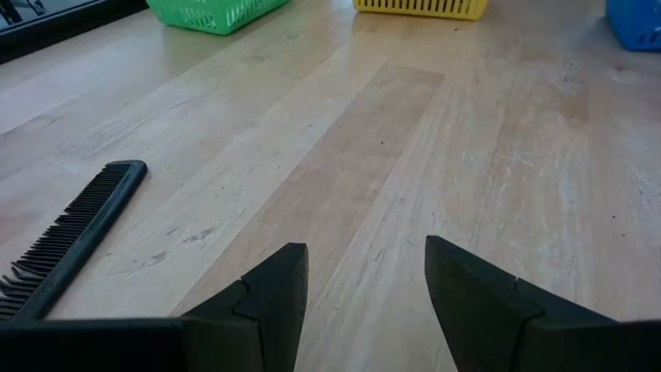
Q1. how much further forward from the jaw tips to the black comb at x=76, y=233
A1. About 4 cm, forward only.

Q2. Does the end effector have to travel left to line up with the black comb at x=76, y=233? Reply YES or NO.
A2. YES

